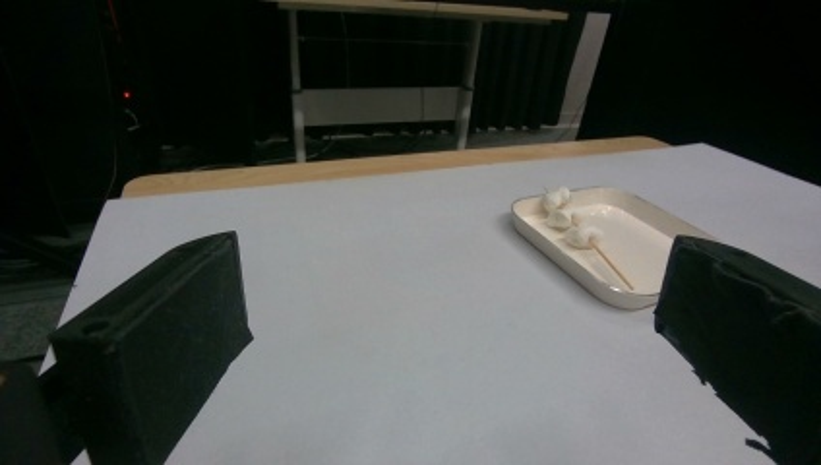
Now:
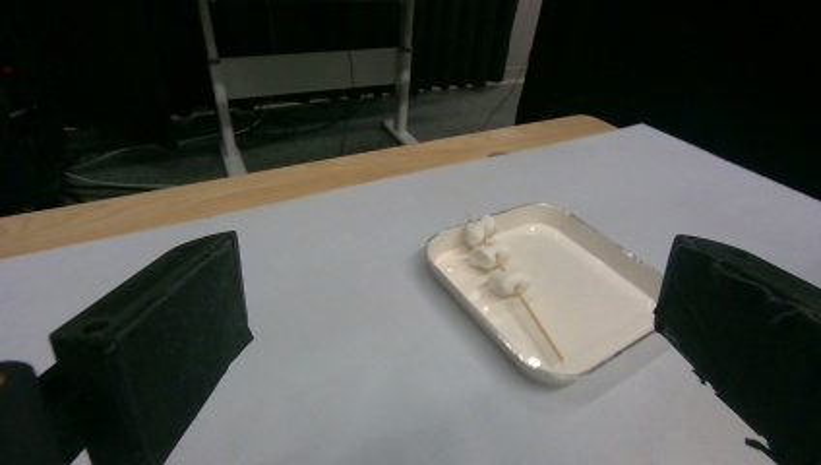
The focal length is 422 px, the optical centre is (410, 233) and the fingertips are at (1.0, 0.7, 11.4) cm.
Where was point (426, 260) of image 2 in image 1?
[511, 219]
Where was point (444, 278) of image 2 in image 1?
[530, 229]
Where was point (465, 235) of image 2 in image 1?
[544, 202]
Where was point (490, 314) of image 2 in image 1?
[569, 258]
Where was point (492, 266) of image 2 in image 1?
[568, 225]
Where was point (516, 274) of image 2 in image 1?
[590, 227]
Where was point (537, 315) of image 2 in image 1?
[612, 262]
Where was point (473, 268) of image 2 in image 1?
[551, 228]
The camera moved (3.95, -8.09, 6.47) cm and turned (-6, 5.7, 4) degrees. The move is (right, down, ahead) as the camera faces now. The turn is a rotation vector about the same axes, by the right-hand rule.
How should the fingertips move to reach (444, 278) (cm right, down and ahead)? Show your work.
Match in image 1: (530, 229)
Lens distortion: small
Without the rotation = (530, 229) rotated by (6, -5.7, -4) degrees = (484, 178)
Shift in y = 178 - 278 = -100 px
Pixels from centre = 178 - 233 = -55 px
Depth = (focal length * move down - pixels from centre * move ahead) / shift = (422 * (-8.09) - (-55) * 6.47) / (-100) = (-3413.98 - (-355.85)) / (-100) = -3058.13 / (-100) = 30.6 cm
Right of the camera = (x - centre x) * depth / focal length = (444 - 410) * 30.6 / 422 = 2.5 cm
Down from the camera = (y - centre y) * depth / focal length = (278 - 233) * 30.6 / 422 = 3.3 cm
From the fingertips = (right, down, depth) - fingertips = (2.5, 3.3, 30.6) - (1.0, 0.7, 11.4) = (1.5, 2.6, 19.2) cm
Between the fingers? no
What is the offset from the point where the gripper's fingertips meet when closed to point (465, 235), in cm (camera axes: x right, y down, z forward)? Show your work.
Match in image 1: (544, 202)
Lens distortion: small
Without the rotation = (544, 202) rotated by (6, -5.7, -4) degrees = (497, 151)
Shift in y = 151 - 235 = -84 px
Pixels from centre = 151 - 233 = -82 px
Depth = (focal length * move down - pixels from centre * move ahead) / shift = (422 * (-8.09) - (-82) * 6.47) / (-84) = (-3413.98 - (-530.54)) / (-84) = -2883.44 / (-84) = 34.3 cm
Right of the camera = (x - centre x) * depth / focal length = (465 - 410) * 34.3 / 422 = 4.5 cm
Down from the camera = (y - centre y) * depth / focal length = (235 - 233) * 34.3 / 422 = 0.2 cm
From the fingertips = (right, down, depth) - fingertips = (4.5, 0.2, 34.3) - (1.0, 0.7, 11.4) = (3.5, -0.5, 22.9) cm
Between the fingers? no
